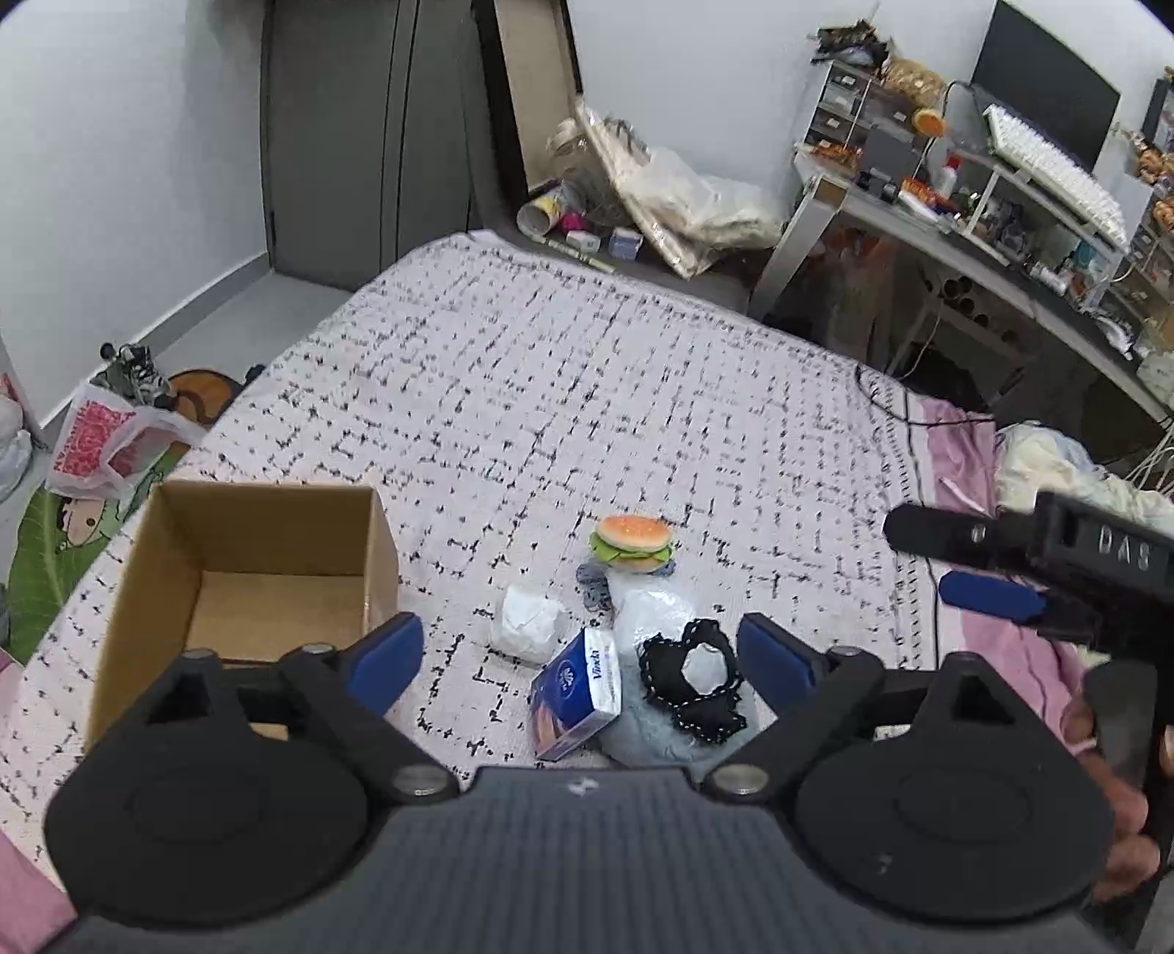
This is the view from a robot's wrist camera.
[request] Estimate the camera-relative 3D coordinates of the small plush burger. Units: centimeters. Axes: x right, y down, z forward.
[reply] 3.6, 3.5, 34.3
